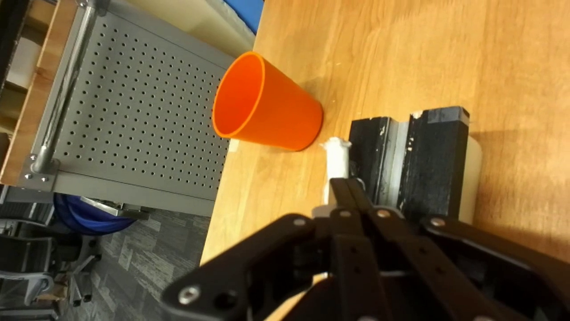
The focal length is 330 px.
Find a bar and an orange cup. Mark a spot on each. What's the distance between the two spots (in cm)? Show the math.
Bar: at (434, 165), depth ≈ 16.1 cm
Orange cup: at (276, 104), depth ≈ 26.7 cm
Gap in the image plane ≈ 9.5 cm
Depth gap = 26.7 − 16.1 = 10.6 cm
Distance = √(gap in the image plane² + depth gap²) = √(9.5² + 10.6²) = 14.2 cm
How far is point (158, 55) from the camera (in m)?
0.92
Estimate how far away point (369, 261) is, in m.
0.09
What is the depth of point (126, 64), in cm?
86.2
